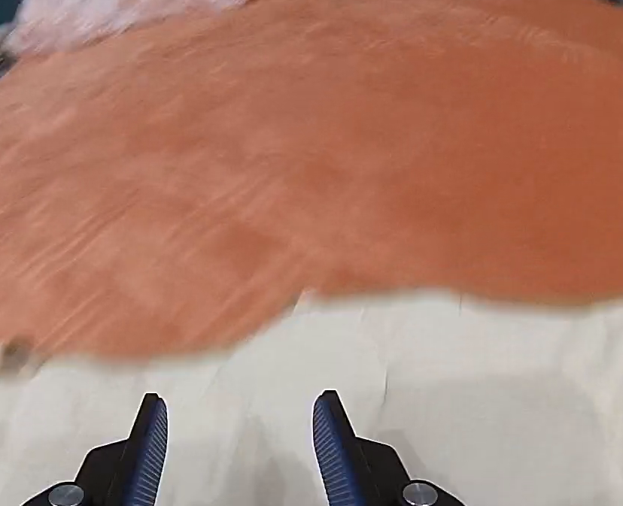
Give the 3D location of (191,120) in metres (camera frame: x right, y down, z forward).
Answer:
(-0.130, -0.150, 0.496)

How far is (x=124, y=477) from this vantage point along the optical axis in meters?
0.076

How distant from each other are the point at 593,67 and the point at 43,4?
1.384 metres

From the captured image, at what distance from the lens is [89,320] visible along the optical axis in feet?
0.903

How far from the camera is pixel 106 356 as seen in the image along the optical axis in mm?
252

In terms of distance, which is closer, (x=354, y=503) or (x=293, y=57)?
(x=354, y=503)

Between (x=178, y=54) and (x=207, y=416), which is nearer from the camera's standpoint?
(x=207, y=416)

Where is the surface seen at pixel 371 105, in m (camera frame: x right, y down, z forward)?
(0.065, -0.152, 0.464)

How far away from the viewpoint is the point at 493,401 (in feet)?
0.562

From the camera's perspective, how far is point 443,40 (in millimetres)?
641

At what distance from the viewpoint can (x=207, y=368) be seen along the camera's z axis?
0.203 metres

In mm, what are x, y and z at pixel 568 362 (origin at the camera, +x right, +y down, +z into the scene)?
(115, 45, 179)

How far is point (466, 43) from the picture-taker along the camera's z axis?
2.039 feet

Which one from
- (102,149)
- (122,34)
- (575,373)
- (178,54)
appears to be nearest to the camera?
(575,373)

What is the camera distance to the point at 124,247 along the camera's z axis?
0.330m

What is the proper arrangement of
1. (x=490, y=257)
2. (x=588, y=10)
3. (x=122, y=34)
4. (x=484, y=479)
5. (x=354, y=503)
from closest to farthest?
1. (x=354, y=503)
2. (x=484, y=479)
3. (x=490, y=257)
4. (x=588, y=10)
5. (x=122, y=34)

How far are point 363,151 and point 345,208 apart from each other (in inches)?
3.31

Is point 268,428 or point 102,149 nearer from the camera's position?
point 268,428

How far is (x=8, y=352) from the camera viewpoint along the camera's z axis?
0.233 m

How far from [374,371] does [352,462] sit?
0.104m

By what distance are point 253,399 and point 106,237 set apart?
22.1 centimetres

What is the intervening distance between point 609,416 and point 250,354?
6.39 inches

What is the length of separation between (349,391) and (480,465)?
62 millimetres
